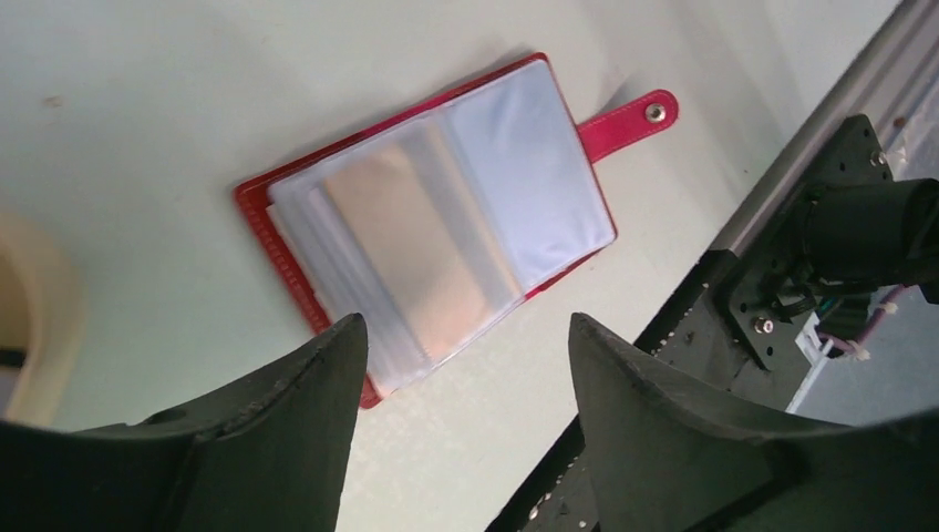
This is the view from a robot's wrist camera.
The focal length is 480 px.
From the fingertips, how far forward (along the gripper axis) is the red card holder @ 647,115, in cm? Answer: 13.7 cm
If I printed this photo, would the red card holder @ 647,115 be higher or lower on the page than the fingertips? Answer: higher
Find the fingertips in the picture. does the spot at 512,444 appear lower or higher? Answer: lower
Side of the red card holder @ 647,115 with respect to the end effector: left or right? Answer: right
